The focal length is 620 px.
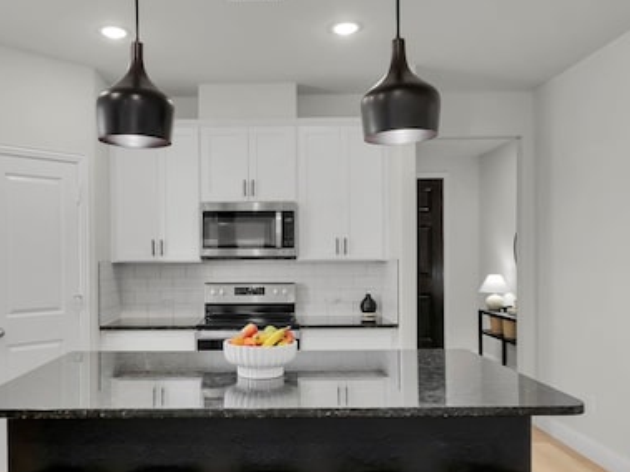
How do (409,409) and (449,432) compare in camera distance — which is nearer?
(409,409)

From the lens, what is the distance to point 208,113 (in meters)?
4.74

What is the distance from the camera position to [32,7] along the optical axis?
324cm

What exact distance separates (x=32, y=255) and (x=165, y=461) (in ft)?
7.23

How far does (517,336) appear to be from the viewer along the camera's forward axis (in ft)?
17.2

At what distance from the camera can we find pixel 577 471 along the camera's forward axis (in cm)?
411

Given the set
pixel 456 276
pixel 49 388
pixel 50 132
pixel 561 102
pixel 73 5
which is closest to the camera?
pixel 49 388

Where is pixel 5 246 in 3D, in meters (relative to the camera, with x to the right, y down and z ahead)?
(-1.94, 0.07, 3.73)

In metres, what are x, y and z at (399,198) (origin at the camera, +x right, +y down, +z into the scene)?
(0.62, -0.27, 4.69)

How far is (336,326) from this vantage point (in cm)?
444

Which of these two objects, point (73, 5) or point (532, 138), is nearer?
point (73, 5)

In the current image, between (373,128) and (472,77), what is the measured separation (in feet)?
9.33

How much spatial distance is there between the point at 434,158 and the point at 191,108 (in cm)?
335

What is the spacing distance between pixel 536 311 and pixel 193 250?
2.78 meters

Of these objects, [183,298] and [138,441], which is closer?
[138,441]

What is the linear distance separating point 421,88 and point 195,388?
1305 millimetres

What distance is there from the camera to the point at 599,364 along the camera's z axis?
4262 millimetres

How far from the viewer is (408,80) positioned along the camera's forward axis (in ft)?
7.14

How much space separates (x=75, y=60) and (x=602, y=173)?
11.6 feet

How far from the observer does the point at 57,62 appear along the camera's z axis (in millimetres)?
4044

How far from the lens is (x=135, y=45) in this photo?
7.35ft

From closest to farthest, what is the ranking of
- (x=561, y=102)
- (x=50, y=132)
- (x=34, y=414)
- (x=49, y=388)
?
(x=34, y=414), (x=49, y=388), (x=50, y=132), (x=561, y=102)

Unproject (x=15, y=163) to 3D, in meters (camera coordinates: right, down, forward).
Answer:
(-1.91, -0.46, 3.81)
